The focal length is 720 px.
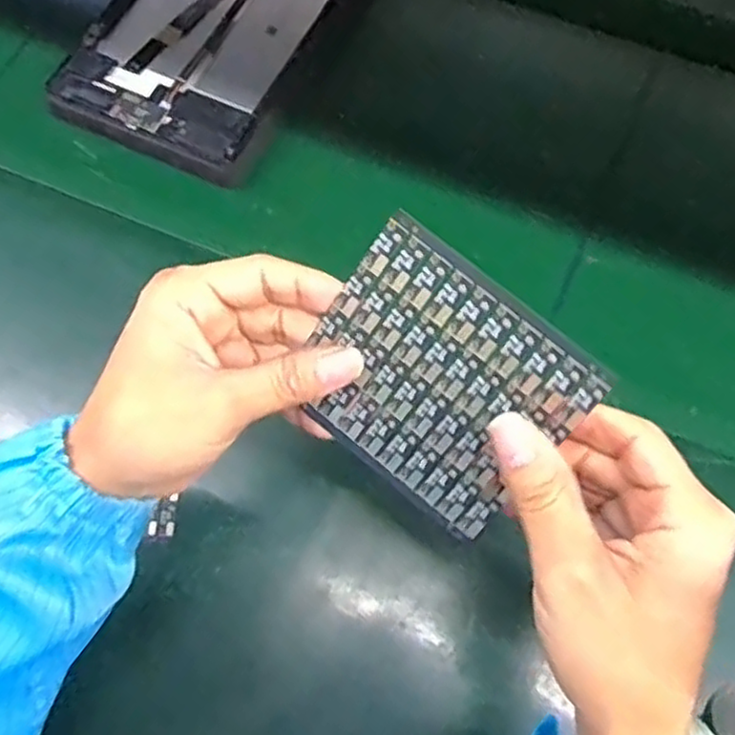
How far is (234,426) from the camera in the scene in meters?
0.27

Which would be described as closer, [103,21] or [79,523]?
[79,523]

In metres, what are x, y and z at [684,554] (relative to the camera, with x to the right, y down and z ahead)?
(0.103, 0.060, 0.233)

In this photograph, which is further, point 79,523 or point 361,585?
point 361,585

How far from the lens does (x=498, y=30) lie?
0.58m

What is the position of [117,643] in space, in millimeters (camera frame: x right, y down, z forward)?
(-139, 154, 401)

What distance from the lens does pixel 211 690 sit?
39.3 cm

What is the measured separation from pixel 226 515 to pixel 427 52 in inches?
15.59

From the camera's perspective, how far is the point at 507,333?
0.26m

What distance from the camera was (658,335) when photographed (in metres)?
0.47

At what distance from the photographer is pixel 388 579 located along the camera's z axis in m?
0.41

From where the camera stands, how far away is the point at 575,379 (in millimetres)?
260

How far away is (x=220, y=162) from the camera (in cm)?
49.0

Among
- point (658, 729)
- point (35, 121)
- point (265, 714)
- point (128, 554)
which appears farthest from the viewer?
point (35, 121)

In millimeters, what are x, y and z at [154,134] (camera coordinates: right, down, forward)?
(-146, -160, 492)

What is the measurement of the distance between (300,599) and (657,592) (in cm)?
23.1

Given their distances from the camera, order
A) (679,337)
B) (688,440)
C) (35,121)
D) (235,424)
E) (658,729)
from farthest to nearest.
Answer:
(35,121)
(679,337)
(688,440)
(235,424)
(658,729)

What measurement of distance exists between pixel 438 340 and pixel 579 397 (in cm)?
5.6

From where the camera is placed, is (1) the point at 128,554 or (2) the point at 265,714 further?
(2) the point at 265,714

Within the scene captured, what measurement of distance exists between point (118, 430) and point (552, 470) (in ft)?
0.51

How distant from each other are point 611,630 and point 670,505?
0.04 metres

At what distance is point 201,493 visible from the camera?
16.88 inches

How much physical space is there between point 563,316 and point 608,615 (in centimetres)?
27.5
